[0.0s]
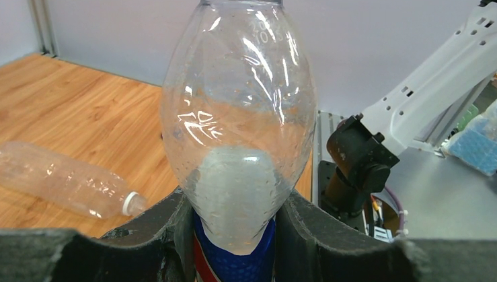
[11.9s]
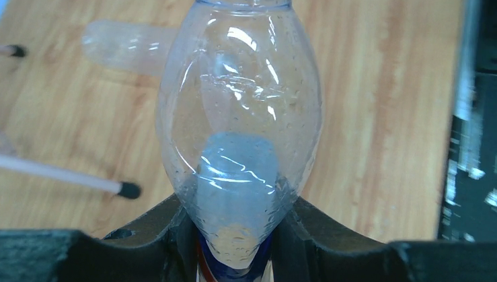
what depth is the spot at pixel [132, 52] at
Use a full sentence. The distance between the lens and the spot at pixel [132, 52] is 34.7 cm.
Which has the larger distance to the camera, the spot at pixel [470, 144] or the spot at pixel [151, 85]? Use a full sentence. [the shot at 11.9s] Comparing the spot at pixel [470, 144] with the spot at pixel [151, 85], the object at greater depth is the spot at pixel [151, 85].
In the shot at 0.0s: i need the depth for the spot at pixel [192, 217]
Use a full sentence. The spot at pixel [192, 217] is at a depth of 10.3 cm.
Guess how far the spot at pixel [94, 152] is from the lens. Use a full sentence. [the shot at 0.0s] The spot at pixel [94, 152] appears at a camera distance of 47.3 cm.
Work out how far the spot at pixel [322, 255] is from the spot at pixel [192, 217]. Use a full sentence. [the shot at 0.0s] The direct distance between the spot at pixel [322, 255] and the spot at pixel [192, 217] works out to 5.4 cm.
